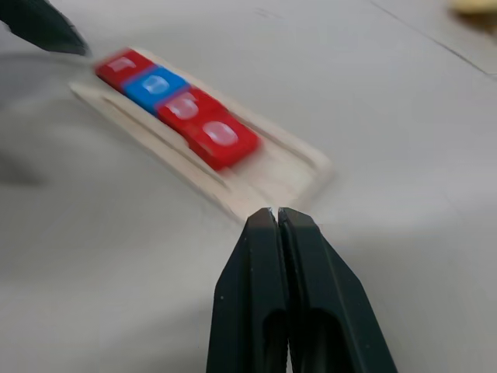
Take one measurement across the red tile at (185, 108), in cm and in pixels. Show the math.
Actual size ≈ 3.2 cm
Endpoints: (165, 122), (208, 95)
Size in the image = √((208 − 165)² + (122 − 95)²) = 51 px
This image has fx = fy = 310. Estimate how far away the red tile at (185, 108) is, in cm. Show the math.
Distance = focal length × actual size / size in the image = 310 × 3.2 / 51 = 19.5 cm
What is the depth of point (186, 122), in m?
0.174
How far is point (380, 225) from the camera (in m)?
0.140
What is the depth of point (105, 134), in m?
0.181
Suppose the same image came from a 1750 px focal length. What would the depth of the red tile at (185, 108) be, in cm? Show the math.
Distance = focal length × actual size / size in the image = 1750 × 3.2 / 51 = 109.8 cm
